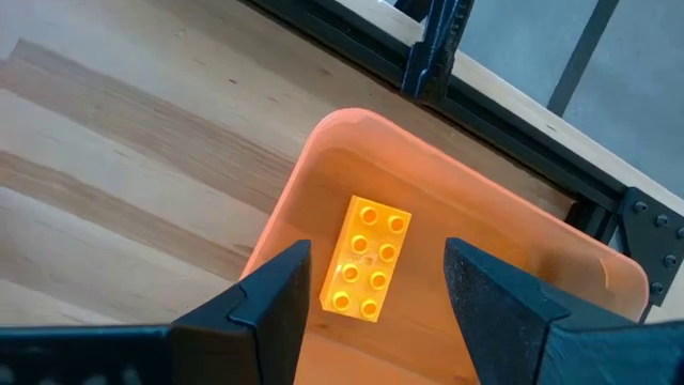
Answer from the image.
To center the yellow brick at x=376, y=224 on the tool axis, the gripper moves 0.004 m to the right and 0.026 m down.
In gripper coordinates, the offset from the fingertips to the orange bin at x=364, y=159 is 0.001 m to the left, 0.002 m up and 0.103 m forward.
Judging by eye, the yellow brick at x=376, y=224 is 0.187 m from the camera.
